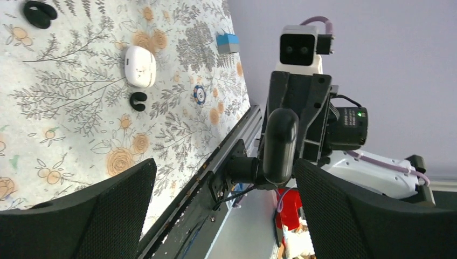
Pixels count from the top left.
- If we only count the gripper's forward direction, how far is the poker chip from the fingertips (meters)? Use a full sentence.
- The forward offset of the poker chip from the gripper's fingertips along the gripper's pointing direction is 0.280 m.
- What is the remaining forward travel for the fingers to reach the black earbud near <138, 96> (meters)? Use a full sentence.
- Along the tool axis, the black earbud near <138, 96> sits beyond the tool tip by 0.157 m.
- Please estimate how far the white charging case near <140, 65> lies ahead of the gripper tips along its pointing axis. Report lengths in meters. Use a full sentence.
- In the gripper's forward direction, the gap from the tips to the white charging case measures 0.179 m.
